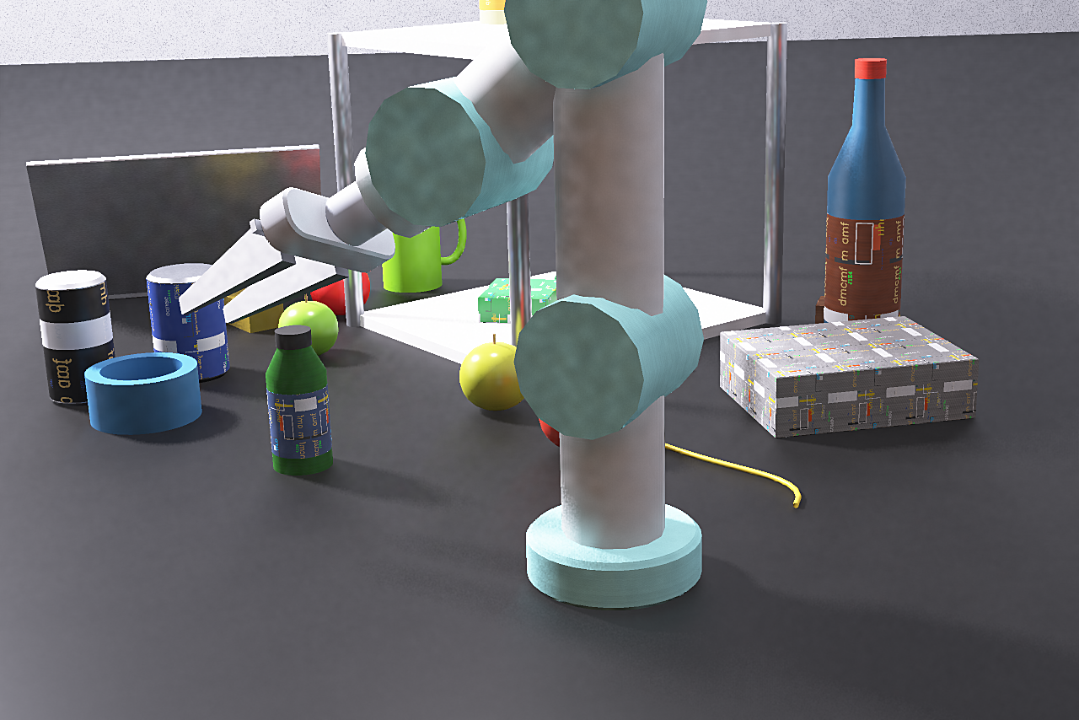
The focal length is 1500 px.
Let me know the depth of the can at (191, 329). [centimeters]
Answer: 150
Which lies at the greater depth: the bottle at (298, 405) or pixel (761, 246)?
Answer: pixel (761, 246)
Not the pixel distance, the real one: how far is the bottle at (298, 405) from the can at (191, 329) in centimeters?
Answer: 30
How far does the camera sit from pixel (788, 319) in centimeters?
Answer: 168
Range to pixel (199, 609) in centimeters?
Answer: 102
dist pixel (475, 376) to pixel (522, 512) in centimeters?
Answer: 24
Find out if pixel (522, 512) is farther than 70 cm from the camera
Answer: Yes.
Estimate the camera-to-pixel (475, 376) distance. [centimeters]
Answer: 138
